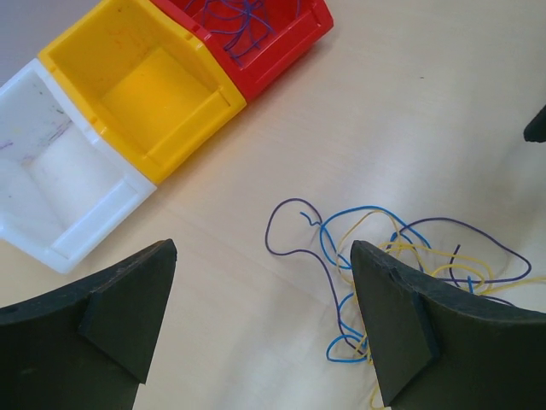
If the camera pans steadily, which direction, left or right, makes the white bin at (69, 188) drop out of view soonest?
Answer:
Right
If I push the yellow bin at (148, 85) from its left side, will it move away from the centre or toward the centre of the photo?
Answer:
Toward the centre
